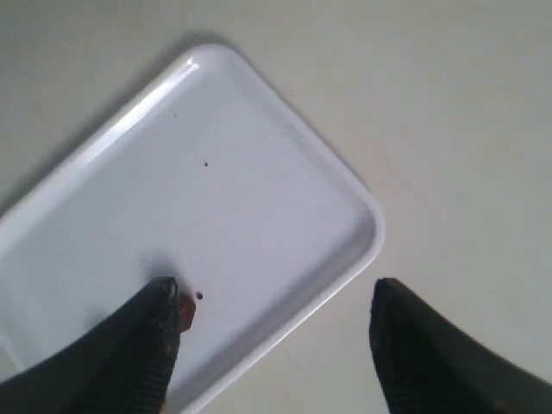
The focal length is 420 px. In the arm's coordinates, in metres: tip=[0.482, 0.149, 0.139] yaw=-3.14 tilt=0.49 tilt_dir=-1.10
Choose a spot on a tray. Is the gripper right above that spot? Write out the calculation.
Tray: at (258, 216)
Where the gripper would land: (325, 258)
Gap right in the image: about -0.046 m
Gap up in the image: about 0.026 m
Image right, in the arm's axes = (cos(yaw), sin(yaw)) = (cos(-3.14), sin(-3.14)) = (-1.000, -0.002)
Image up, in the arm's axes = (-sin(yaw), cos(yaw)) = (0.002, -1.000)
Move = gap right * image right + gap up * image up = -0.046 * (-1.000, -0.002) + 0.026 * (0.002, -1.000) = (0.046, -0.026) m
Target = tip + move = (0.482, 0.149) + (0.046, -0.026) = (0.528, 0.123) m
Distance to move = sqrt(0.046^2 + (-0.026)^2) = 0.053 m
Lined up (within 0.02 m)? 0.053 >= 0.02, so no
